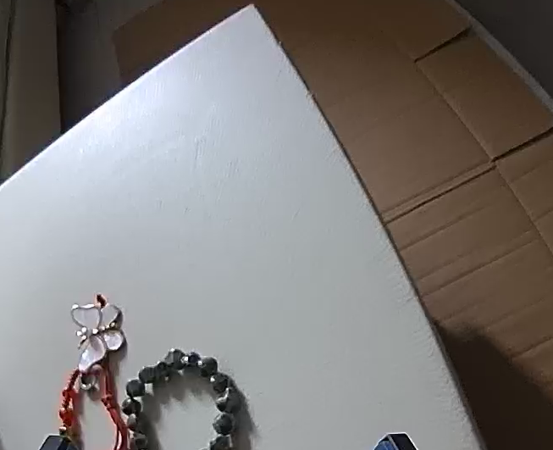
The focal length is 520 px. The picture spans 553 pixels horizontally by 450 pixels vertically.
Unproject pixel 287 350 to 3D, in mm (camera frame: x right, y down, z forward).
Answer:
(5, 53, 218)

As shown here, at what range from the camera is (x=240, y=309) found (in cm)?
23.8

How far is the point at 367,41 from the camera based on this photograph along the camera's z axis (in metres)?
0.917

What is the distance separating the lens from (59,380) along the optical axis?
268 millimetres

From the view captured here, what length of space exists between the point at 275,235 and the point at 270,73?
0.361 feet

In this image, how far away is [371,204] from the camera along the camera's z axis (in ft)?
0.764

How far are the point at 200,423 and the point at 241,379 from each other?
0.093 feet

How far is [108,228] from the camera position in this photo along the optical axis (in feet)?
0.999

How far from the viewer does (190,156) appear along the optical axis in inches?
11.84

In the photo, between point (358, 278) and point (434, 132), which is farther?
point (434, 132)

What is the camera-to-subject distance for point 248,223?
10.19 inches

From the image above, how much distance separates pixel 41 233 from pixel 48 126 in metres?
0.737

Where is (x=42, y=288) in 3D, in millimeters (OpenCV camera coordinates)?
(-149, 38, 309)

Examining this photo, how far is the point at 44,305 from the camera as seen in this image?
301mm

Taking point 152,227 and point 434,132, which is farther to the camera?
point 434,132

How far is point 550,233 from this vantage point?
621mm

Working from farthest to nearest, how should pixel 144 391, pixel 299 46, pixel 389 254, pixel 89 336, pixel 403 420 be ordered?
pixel 299 46 > pixel 89 336 > pixel 144 391 > pixel 389 254 > pixel 403 420

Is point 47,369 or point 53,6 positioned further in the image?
point 53,6

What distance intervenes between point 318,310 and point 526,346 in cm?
46.4

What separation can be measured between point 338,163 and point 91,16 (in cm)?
147.9

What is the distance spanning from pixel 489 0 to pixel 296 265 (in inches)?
28.24

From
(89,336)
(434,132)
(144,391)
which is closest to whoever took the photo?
(144,391)

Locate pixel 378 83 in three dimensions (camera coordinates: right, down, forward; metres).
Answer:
(0.175, -0.242, 0.855)
